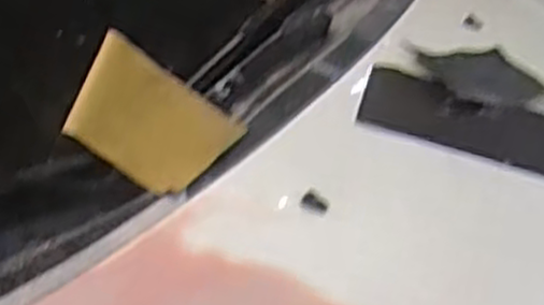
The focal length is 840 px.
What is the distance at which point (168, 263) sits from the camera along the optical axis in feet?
2.207

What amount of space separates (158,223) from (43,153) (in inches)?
6.39

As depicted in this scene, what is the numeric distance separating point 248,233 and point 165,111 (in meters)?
0.182

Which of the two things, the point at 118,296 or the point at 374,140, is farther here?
the point at 374,140

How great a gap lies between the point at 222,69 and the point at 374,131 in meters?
0.186

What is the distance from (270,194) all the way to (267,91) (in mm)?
234

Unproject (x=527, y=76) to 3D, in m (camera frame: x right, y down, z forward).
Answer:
(0.294, -0.087, 1.035)

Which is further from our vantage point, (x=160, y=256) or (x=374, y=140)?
(x=374, y=140)

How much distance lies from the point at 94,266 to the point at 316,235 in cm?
19.5

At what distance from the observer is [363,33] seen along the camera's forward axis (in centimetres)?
110.9

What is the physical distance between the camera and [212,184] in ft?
2.535

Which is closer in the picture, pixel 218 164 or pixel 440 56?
pixel 218 164

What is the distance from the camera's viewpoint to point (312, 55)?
105.5 cm

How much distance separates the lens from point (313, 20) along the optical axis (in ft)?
3.740

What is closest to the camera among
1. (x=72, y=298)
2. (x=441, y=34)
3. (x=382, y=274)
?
(x=72, y=298)

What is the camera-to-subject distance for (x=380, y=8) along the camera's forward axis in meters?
1.198

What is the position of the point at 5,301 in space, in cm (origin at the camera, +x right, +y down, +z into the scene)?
(-20.2, 11.4, 61.6)

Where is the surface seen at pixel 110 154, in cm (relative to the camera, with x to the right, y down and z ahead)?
(-15.0, 0.1, 77.1)

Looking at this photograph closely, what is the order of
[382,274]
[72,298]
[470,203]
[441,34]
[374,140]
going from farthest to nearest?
[441,34]
[374,140]
[470,203]
[382,274]
[72,298]

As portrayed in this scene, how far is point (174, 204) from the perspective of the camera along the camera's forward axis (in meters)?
0.741

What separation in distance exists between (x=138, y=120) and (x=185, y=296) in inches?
9.07

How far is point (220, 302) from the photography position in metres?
0.643

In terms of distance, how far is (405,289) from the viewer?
697mm
